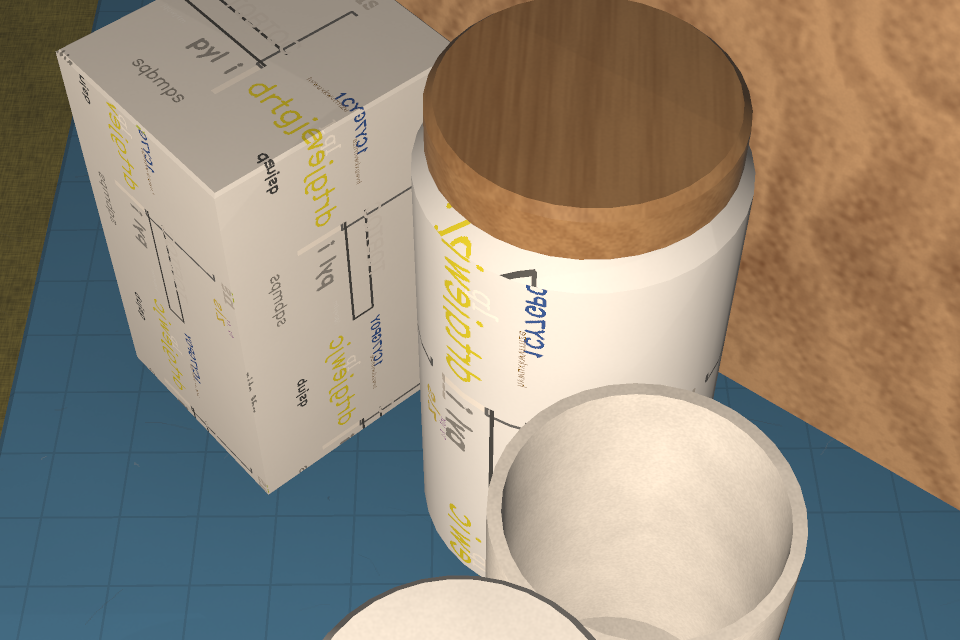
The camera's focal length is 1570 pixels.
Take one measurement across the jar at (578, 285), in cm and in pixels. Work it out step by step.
Real size ≈ 7.3 cm
Endpoints: (416, 291), (736, 280)
Size in pixels = √((736 − 416)² + (291 − 280)²) = 320 px
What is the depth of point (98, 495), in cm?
44.5
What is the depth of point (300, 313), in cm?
40.1
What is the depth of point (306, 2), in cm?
39.3
